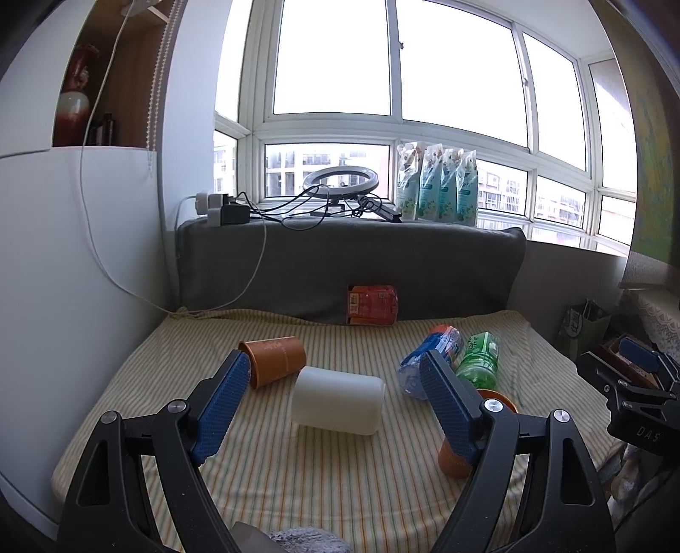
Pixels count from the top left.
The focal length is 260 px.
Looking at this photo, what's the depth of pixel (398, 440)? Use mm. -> 260 millimetres
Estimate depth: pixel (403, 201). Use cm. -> 68.5 centimetres
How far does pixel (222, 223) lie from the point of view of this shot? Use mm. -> 521 millimetres
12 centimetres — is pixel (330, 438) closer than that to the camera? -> no
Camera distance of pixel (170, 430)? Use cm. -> 5.9 centimetres
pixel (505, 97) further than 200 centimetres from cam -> no
